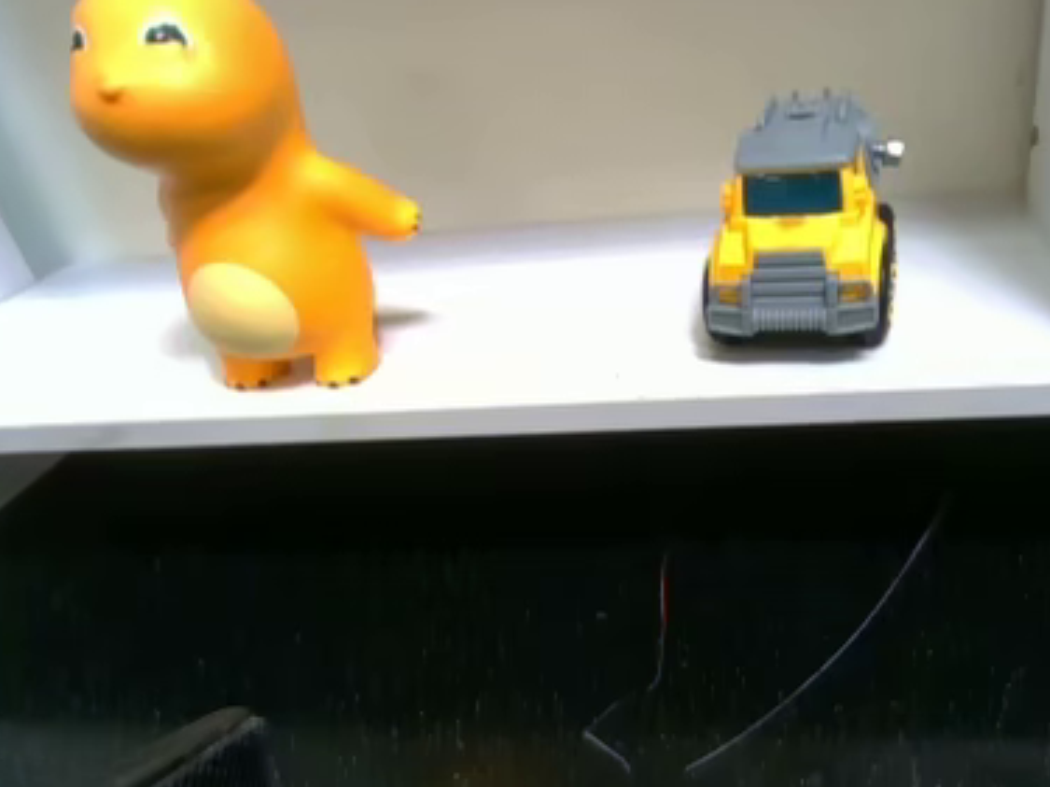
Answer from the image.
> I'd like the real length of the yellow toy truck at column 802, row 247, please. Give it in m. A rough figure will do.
0.08 m
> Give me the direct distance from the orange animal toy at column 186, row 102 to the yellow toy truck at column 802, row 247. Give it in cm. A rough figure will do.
19 cm
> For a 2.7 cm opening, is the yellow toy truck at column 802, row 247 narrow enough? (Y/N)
N
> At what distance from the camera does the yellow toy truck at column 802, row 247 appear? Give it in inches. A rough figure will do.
11 in
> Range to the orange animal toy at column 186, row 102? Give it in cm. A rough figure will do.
27 cm
